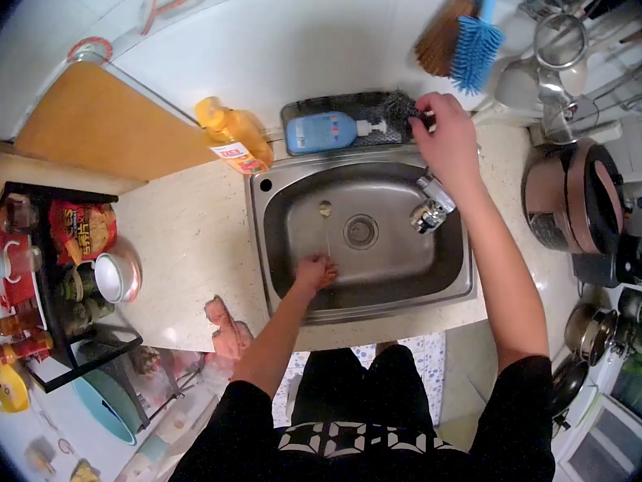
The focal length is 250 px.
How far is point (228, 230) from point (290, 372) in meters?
1.19

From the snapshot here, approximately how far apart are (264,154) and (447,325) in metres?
0.63

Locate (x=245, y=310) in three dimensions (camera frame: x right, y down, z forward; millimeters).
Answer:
(-193, 178, 609)

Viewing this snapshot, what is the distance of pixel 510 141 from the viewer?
52.2 centimetres

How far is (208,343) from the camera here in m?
0.62

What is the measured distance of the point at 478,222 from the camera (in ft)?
0.85

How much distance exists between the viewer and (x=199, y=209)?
24.36 inches

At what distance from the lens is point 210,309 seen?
1.983 feet

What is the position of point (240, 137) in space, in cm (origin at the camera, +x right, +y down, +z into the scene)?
(-16.2, -20.7, 45.5)

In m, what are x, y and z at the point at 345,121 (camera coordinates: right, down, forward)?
(0.045, -0.219, 0.424)

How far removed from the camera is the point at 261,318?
1.984 ft

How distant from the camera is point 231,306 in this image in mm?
615

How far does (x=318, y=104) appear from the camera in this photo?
41.8cm

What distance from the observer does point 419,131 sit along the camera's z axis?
0.30 m
